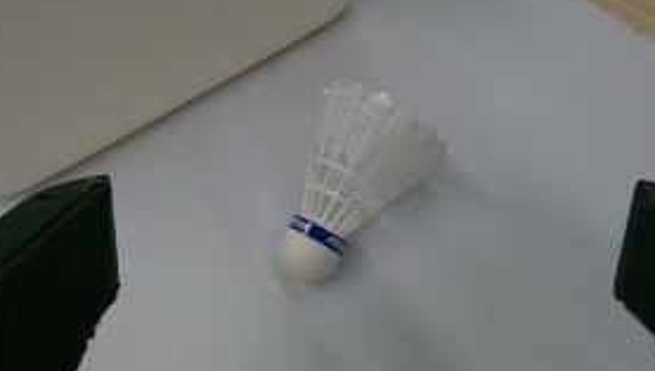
**Question:** Give the depth of the shuttlecock located at column 351, row 180 relative to the camera.
**Answer:** 8.2 in.

**Question:** Give the depth of the spot at column 31, row 294 relative to the camera.
**Answer:** 2.6 in.

**Question:** Give the depth of the spot at column 24, row 263 relative to the camera.
**Answer:** 2.6 in.

